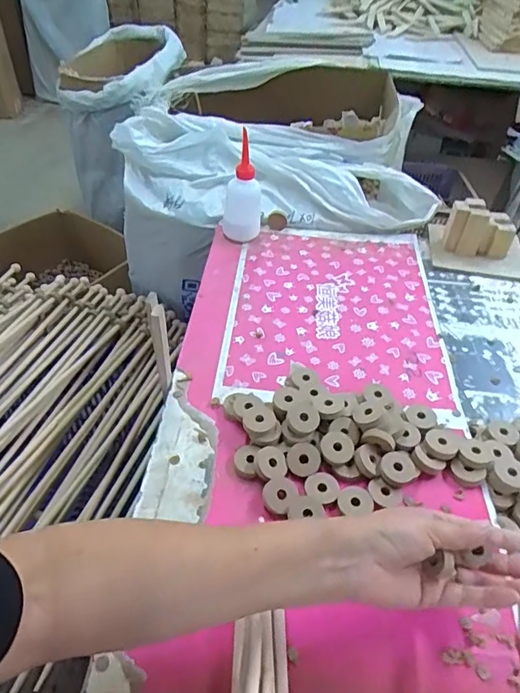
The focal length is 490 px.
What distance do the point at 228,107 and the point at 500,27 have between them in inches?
47.78

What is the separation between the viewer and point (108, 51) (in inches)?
57.67

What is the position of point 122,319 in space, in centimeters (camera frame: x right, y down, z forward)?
(-28.2, -5.5, 100.6)

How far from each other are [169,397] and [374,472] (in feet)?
0.806

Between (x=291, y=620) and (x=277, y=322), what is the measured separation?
0.378 metres

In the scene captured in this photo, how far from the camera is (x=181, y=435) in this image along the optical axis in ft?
1.766

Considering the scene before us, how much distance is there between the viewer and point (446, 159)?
195.2 cm

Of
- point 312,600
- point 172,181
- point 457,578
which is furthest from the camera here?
point 172,181

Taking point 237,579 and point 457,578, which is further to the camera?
point 457,578

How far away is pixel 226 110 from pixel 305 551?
994 mm

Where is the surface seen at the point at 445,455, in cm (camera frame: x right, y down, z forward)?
(19.7, 11.6, 52.4)

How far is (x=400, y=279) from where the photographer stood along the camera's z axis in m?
0.775

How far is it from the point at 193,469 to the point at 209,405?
0.273ft

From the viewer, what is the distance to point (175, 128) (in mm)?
929

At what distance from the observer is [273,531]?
1.198 ft

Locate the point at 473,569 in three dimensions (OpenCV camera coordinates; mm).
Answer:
(176, 184, 406)

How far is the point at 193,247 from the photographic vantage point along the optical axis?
921 millimetres

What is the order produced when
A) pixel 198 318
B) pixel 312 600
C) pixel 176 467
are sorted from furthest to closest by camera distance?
pixel 198 318 → pixel 176 467 → pixel 312 600

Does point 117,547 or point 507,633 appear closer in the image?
point 117,547

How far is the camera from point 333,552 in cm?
36.0

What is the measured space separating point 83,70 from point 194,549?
1.756m

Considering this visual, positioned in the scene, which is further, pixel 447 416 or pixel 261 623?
pixel 447 416

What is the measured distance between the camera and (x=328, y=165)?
0.856 metres
